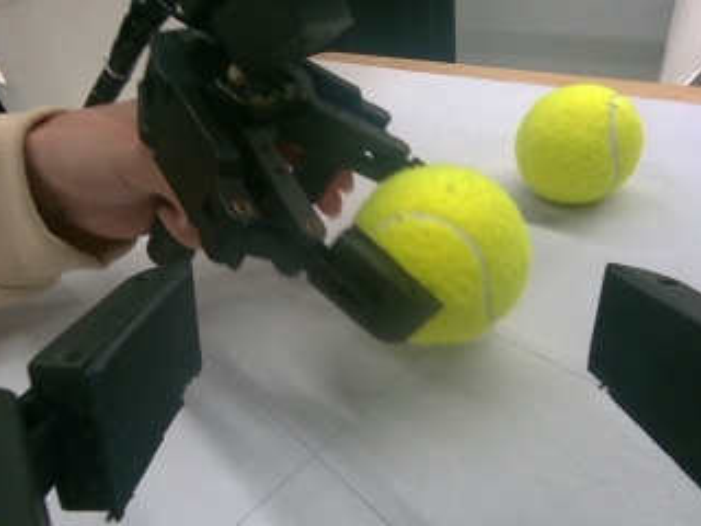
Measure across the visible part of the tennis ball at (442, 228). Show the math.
True size ~ 6.3 cm
Edge pixels: (414, 167), (489, 328)
Size in the image = sqrt((489 - 414)**2 + (328 - 167)**2) = 178 px
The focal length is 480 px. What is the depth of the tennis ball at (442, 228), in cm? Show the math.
Depth = focal length * true size / size in the image = 480 * 6.3 / 178 = 17.0 cm
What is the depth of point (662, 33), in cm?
143.0
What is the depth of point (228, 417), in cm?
19.6
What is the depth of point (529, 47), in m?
1.70
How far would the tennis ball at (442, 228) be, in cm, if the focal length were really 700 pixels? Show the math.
Depth = focal length * true size / size in the image = 700 * 6.3 / 178 = 24.8 cm
